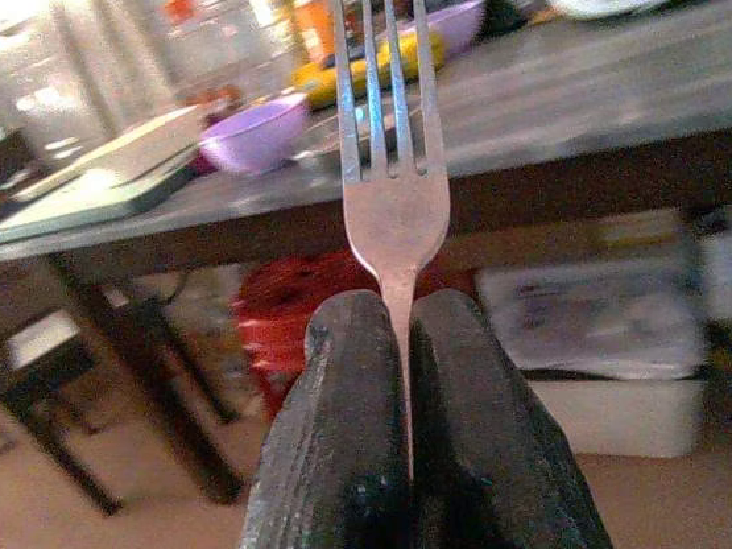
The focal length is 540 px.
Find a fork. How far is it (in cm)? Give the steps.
Pixel: (396, 203)
Edges: (349, 240), (445, 235)
Apparent size = √((445 − 349)² + (240 − 235)²) = 96 px
Physical size ≈ 2.1 cm
Distance = focal length × physical size / apparent size = 540 × 2.1 / 96 = 11.8 cm
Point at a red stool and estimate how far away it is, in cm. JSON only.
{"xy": [278, 298], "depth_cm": 94.2}
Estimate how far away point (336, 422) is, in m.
0.063
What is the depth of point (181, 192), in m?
0.748
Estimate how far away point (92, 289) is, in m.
0.885
